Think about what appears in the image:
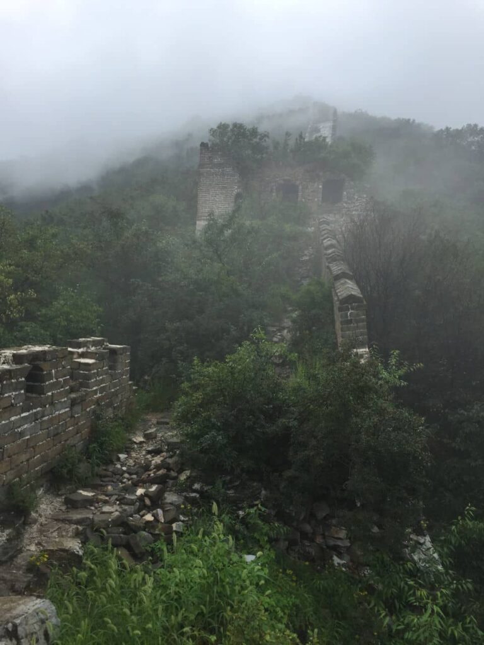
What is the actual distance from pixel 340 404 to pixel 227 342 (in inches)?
168

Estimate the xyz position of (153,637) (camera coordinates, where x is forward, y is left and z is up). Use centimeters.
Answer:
(270, 52, -184)

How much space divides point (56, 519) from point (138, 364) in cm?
514

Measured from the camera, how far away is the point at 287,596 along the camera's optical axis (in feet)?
11.0

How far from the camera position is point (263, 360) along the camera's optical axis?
579 cm

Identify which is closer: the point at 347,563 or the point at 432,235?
the point at 347,563

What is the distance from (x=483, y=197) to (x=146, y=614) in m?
21.9

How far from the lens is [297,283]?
12.1 m

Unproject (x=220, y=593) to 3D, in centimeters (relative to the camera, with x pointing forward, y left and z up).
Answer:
(306, 14, -180)

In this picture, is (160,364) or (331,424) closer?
(331,424)

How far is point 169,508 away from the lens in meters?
4.20

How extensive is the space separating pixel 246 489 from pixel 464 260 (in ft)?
23.1

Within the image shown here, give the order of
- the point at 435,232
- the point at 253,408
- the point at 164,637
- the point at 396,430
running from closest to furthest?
the point at 164,637
the point at 396,430
the point at 253,408
the point at 435,232

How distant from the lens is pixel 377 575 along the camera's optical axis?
3.96 metres

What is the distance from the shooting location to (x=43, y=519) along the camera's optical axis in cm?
393

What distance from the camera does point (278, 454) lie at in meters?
5.02

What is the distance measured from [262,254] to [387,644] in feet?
32.1

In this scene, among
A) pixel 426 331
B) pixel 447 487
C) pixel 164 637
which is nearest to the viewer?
pixel 164 637

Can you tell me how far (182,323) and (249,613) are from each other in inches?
254

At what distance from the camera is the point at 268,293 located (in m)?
10.7

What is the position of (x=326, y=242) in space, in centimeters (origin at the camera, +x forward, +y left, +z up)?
(1175, -215, 203)

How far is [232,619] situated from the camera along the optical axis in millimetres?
2852
